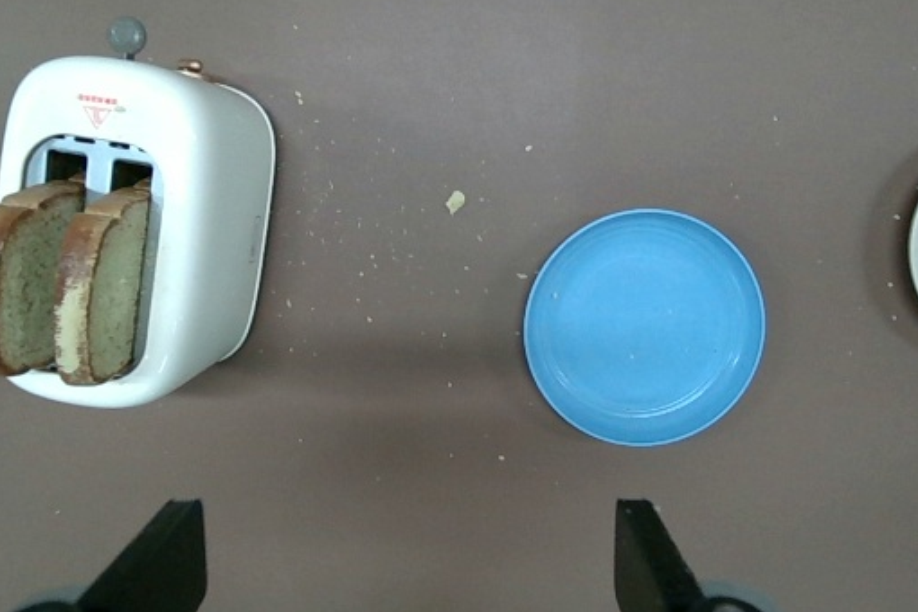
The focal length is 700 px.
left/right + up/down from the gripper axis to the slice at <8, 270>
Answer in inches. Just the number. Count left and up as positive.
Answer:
(9.1, 1.3)
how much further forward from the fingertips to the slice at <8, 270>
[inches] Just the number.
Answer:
8.3
